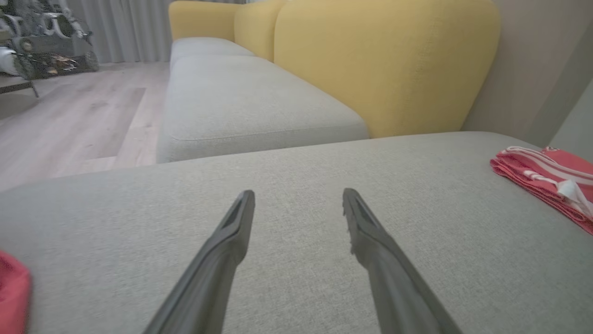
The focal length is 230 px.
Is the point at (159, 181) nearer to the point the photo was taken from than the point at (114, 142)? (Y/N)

Y.

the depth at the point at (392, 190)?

I'd say 292 mm.

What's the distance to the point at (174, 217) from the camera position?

About 237 mm.

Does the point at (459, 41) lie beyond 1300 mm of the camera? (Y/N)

N.

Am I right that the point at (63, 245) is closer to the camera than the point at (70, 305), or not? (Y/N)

N.

